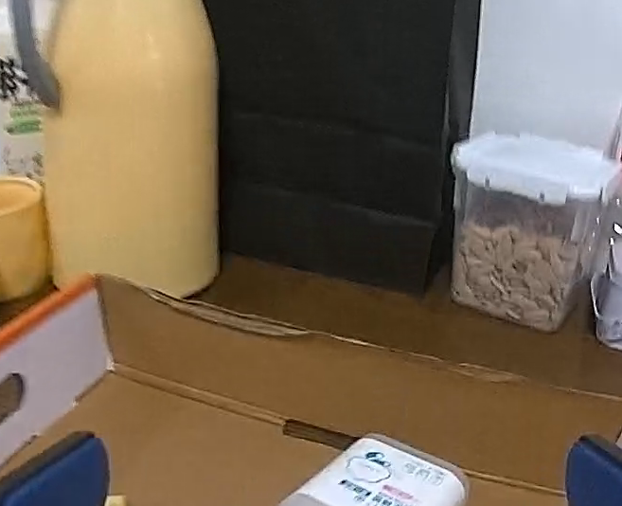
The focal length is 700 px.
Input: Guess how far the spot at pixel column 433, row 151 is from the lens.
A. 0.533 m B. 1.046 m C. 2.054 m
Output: A
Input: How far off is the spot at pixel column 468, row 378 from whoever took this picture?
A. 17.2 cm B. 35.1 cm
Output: B
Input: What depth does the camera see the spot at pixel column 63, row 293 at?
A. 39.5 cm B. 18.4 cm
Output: A
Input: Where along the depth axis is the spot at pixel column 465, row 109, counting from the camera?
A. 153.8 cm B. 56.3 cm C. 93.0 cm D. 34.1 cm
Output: B
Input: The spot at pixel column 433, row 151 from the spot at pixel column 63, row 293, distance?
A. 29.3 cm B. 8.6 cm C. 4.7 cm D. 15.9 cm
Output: A
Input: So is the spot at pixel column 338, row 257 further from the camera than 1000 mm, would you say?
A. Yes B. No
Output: B
